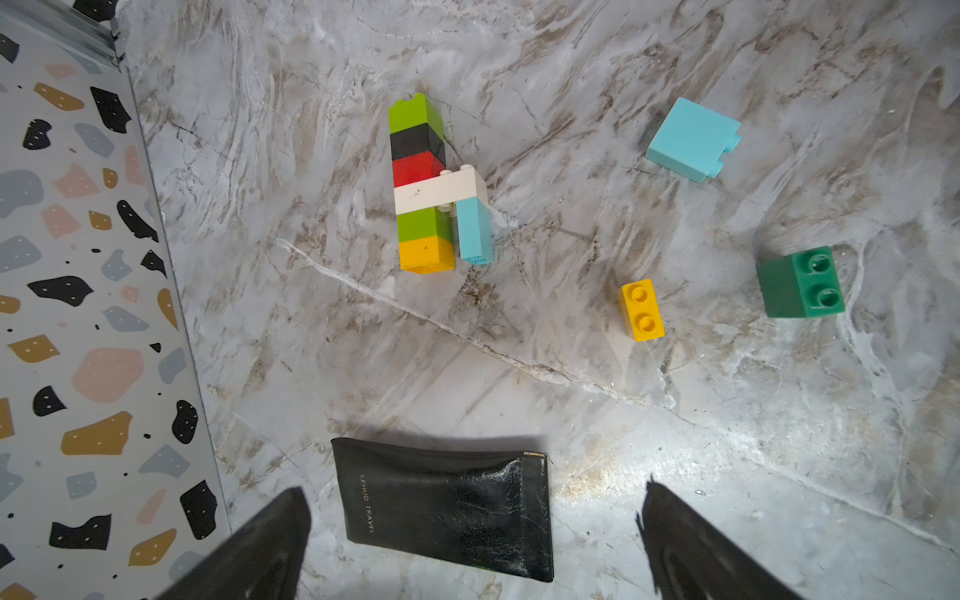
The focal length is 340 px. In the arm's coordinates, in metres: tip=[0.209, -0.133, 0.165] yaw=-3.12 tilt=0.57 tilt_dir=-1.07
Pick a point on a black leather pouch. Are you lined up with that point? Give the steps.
Black leather pouch: at (458, 507)
Spot straight below the gripper: (537, 391)
Gap right in the picture ≈ -0.057 m
Gap up in the picture ≈ -0.080 m
Picture right, in the arm's axes = (cos(yaw), sin(yaw)) = (cos(-3.12), sin(-3.12)) = (-1.000, -0.022)
Picture up, in the arm's axes = (-sin(yaw), cos(yaw)) = (0.022, -1.000)
Move = gap right × picture right + gap up × picture up = -0.057 × (-1.000, -0.022) + (-0.080) × (0.022, -1.000) = (0.055, 0.081) m
New position = tip + move = (0.209, -0.133) + (0.055, 0.081) = (0.264, -0.052) m
Length of the move = √(0.055² + 0.081²) = 0.098 m
Lined up (within 0.02 m)? 0.098 ≥ 0.02, so no
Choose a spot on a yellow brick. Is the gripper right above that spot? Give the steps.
Yellow brick: at (638, 296)
Spot straight below the gripper: (537, 391)
Gap right in the picture ≈ 0.063 m
Gap up in the picture ≈ 0.062 m
Picture right, in the arm's axes = (cos(yaw), sin(yaw)) = (cos(-3.12), sin(-3.12)) = (-1.000, -0.022)
Picture up, in the arm's axes = (-sin(yaw), cos(yaw)) = (0.022, -1.000)
Move = gap right × picture right + gap up × picture up = 0.063 × (-1.000, -0.022) + 0.062 × (0.022, -1.000) = (-0.062, -0.063) m
New position = tip + move = (0.209, -0.133) + (-0.062, -0.063) = (0.147, -0.196) m
Length of the move = √((-0.062)² + (-0.063)²) = 0.088 m
Lined up (within 0.02 m)? 0.088 ≥ 0.02, so no
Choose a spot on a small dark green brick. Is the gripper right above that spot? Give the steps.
Small dark green brick: at (798, 278)
Spot straight below the gripper: (537, 391)
Gap right in the picture ≈ 0.139 m
Gap up in the picture ≈ 0.069 m
Picture right, in the arm's axes = (cos(yaw), sin(yaw)) = (cos(-3.12), sin(-3.12)) = (-1.000, -0.022)
Picture up, in the arm's axes = (-sin(yaw), cos(yaw)) = (0.022, -1.000)
Move = gap right × picture right + gap up × picture up = 0.139 × (-1.000, -0.022) + 0.069 × (0.022, -1.000) = (-0.137, -0.072) m
New position = tip + move = (0.209, -0.133) + (-0.137, -0.072) = (0.072, -0.205) m
Length of the move = √((-0.137)² + (-0.072)²) = 0.155 m
Lined up (within 0.02 m)? 0.155 ≥ 0.02, so no
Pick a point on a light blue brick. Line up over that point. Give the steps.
Light blue brick: at (695, 136)
Spot straight below the gripper: (537, 391)
Gap right in the picture ≈ 0.100 m
Gap up in the picture ≈ 0.156 m
Picture right, in the arm's axes = (cos(yaw), sin(yaw)) = (cos(-3.12), sin(-3.12)) = (-1.000, -0.022)
Picture up, in the arm's axes = (-sin(yaw), cos(yaw)) = (0.022, -1.000)
Move = gap right × picture right + gap up × picture up = 0.100 × (-1.000, -0.022) + 0.156 × (0.022, -1.000) = (-0.097, -0.158) m
New position = tip + move = (0.209, -0.133) + (-0.097, -0.158) = (0.112, -0.291) m
Length of the move = √((-0.097)² + (-0.158)²) = 0.185 m
Lined up already (within 0.02 m)? 0.185 ≥ 0.02, so no
